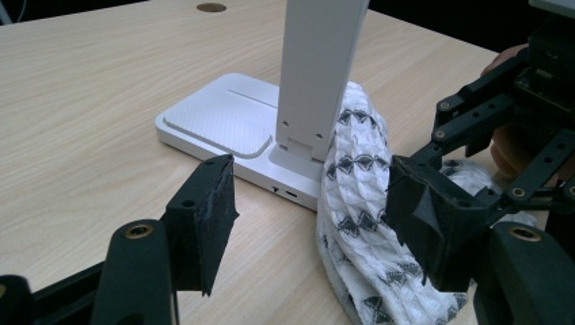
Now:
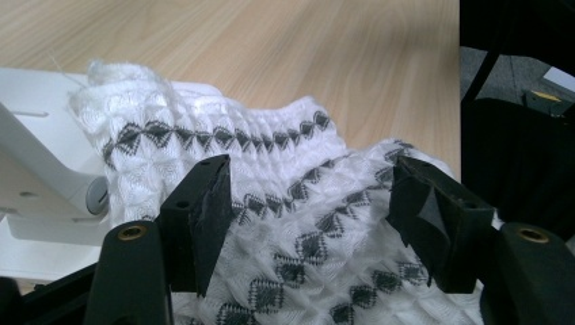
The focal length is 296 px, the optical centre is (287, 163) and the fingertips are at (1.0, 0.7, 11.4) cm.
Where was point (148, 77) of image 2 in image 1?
[359, 89]
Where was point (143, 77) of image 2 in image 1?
[357, 89]
